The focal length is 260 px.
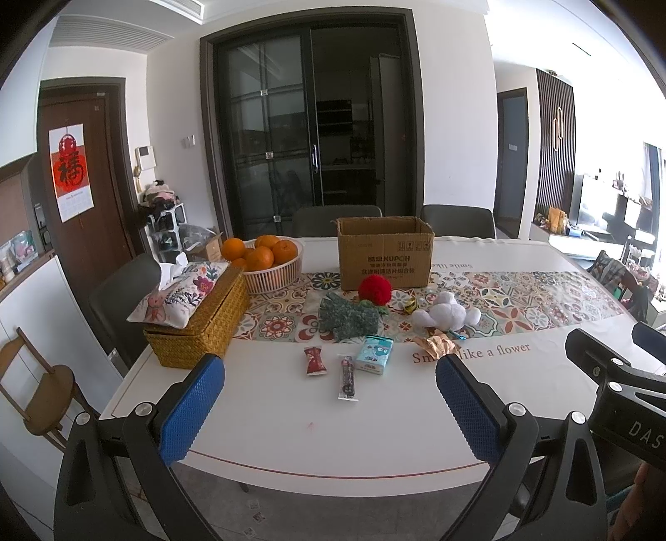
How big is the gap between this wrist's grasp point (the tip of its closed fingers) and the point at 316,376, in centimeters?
32.2

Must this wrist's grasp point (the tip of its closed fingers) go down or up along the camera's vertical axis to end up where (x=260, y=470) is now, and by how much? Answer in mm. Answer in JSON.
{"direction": "down", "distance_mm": 224}

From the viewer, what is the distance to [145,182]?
5.129 feet

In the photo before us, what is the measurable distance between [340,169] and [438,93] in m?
0.968

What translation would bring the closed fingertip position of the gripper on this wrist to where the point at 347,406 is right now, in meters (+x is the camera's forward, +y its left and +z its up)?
(0.236, -0.027, -0.159)

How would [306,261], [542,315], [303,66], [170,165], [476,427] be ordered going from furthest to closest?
1. [170,165]
2. [303,66]
3. [306,261]
4. [542,315]
5. [476,427]

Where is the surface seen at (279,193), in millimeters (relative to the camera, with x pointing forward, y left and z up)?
(1837, 380, 677)

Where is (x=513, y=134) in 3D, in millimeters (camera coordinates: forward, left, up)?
(2543, -2688, 2179)

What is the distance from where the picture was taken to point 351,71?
4.648 feet

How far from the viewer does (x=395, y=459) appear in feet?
0.920

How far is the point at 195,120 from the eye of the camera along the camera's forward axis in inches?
56.98

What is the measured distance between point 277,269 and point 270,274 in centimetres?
2.2

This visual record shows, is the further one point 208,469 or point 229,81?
point 229,81

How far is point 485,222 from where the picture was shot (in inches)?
38.06

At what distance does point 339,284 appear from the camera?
689mm

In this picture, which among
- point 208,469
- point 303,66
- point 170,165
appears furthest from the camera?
point 170,165

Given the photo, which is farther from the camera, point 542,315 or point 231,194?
point 231,194

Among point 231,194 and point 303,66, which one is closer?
point 303,66

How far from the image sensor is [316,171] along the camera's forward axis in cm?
171.8

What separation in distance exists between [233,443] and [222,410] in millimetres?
67

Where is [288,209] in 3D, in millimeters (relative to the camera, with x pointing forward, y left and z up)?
(1897, 321, 561)

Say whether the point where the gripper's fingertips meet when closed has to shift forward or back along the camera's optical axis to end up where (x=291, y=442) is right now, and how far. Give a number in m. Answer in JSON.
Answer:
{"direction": "forward", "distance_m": 0.184}

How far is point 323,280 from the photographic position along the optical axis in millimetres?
715

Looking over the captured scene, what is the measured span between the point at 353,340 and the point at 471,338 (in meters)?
0.249

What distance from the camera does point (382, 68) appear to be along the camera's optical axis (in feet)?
4.527

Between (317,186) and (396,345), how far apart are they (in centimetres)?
155.7

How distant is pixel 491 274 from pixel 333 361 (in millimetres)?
568
